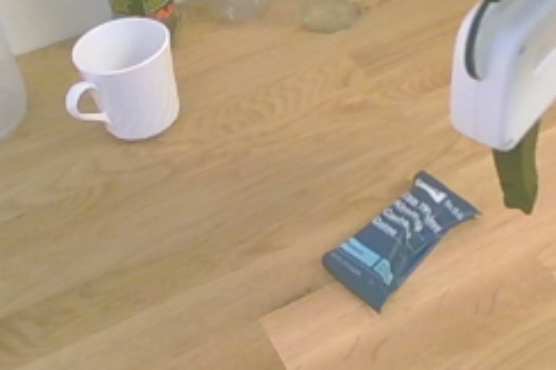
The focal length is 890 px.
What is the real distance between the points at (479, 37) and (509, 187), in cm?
16.3
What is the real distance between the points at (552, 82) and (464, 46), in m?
0.070
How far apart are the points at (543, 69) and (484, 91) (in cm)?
4.2
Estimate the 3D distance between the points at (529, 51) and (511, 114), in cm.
3.5
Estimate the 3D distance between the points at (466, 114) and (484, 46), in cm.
4.6
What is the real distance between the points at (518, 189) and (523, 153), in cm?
4.3
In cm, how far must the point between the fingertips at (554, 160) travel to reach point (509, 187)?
5.2
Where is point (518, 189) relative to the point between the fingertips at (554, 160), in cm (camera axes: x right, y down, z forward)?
-3.0, 1.4, -4.0
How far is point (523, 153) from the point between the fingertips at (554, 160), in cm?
8.2
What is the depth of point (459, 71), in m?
0.458
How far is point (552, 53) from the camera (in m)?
0.478
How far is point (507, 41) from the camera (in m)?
0.436
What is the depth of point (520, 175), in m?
0.546
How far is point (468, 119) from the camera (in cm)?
47.0
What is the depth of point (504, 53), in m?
0.437
